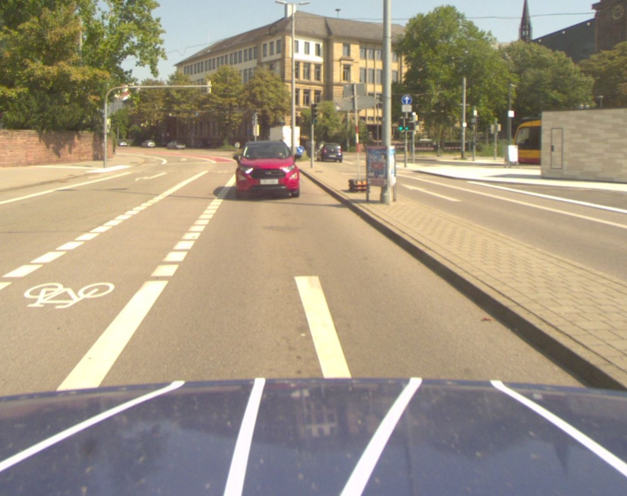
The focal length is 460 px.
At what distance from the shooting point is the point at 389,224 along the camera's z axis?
8515 millimetres

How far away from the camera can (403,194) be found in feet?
46.0

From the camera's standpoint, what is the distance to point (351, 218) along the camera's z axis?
31.6 feet

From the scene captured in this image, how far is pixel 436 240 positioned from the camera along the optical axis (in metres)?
7.20

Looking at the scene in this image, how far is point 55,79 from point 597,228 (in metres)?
29.7

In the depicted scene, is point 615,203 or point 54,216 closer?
point 54,216

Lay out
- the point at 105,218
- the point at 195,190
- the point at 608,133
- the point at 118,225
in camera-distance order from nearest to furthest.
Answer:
the point at 118,225 < the point at 105,218 < the point at 195,190 < the point at 608,133

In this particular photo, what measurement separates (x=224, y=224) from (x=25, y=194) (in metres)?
9.85

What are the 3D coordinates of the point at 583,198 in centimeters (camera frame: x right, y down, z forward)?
(767, -154, 1425)

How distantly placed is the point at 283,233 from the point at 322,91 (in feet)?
241

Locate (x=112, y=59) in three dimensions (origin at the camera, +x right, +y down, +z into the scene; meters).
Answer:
(-16.06, -14.68, 32.95)

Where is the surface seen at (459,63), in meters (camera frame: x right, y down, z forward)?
(20.06, -25.40, 62.41)

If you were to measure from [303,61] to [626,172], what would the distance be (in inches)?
2464

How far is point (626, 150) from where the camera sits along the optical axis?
17969 millimetres

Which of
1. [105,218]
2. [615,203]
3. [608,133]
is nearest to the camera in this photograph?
[105,218]

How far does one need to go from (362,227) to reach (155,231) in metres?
3.95

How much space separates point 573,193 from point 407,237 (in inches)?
414

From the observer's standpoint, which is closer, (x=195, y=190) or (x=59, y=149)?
(x=195, y=190)

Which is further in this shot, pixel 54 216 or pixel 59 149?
pixel 59 149

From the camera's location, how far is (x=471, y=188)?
54.2 ft

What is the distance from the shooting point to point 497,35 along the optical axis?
61.5 meters

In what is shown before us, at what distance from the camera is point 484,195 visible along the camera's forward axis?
14.6 metres

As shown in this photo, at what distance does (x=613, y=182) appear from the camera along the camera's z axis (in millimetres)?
18508
